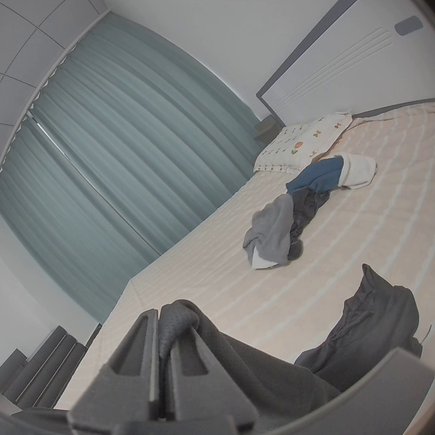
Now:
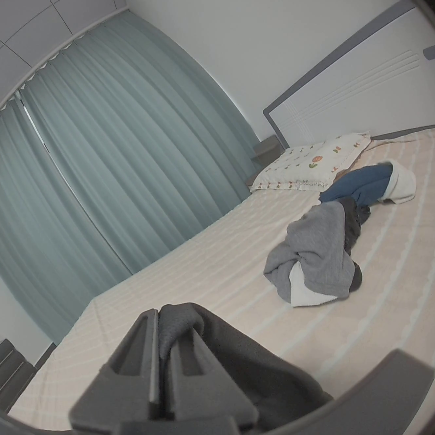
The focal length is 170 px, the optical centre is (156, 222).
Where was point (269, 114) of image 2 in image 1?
[262, 97]
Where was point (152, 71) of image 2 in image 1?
[147, 71]
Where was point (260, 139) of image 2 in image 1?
[260, 118]
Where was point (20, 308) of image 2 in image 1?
[67, 297]
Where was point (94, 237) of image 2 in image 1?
[123, 228]
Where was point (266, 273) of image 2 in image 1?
[244, 247]
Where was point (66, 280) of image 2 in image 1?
[105, 268]
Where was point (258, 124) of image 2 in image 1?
[255, 106]
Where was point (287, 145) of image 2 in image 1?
[283, 124]
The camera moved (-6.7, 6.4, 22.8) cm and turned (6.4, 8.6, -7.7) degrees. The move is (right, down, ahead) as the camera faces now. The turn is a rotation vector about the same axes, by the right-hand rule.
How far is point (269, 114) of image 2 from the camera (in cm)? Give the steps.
Match in image 1: (262, 97)
Lens distortion: too large to triangulate
Depth by eye ≈ 96.3 cm
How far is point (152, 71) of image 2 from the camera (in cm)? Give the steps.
Match in image 1: (147, 71)
Lens distortion: too large to triangulate
Depth by eye ≈ 128.2 cm
